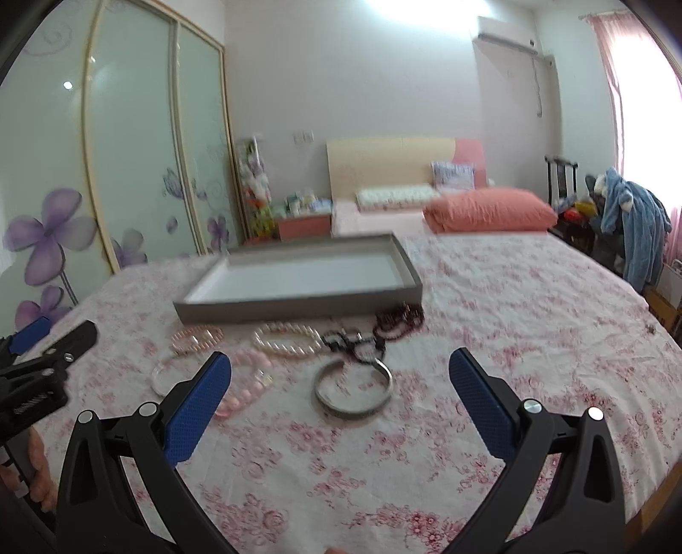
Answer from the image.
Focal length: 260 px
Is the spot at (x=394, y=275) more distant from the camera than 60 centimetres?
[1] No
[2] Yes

[1] No

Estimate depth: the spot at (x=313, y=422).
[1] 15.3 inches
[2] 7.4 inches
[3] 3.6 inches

[2] 7.4 inches

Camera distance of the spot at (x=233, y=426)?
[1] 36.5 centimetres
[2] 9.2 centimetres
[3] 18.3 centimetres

[3] 18.3 centimetres

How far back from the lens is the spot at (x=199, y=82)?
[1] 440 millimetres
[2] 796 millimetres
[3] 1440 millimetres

[3] 1440 millimetres

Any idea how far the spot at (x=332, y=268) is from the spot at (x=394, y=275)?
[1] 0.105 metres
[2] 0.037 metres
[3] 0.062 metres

[1] 0.105 metres

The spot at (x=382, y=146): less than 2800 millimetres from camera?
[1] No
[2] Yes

[2] Yes

